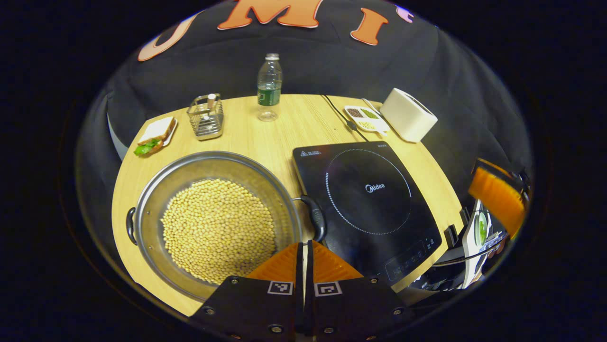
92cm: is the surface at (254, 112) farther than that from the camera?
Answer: no
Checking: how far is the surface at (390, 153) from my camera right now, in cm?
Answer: 32.1cm
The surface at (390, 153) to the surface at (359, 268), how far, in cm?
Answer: 29.3cm
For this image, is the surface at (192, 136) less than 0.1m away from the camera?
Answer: no
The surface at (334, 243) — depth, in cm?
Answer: 18.4cm
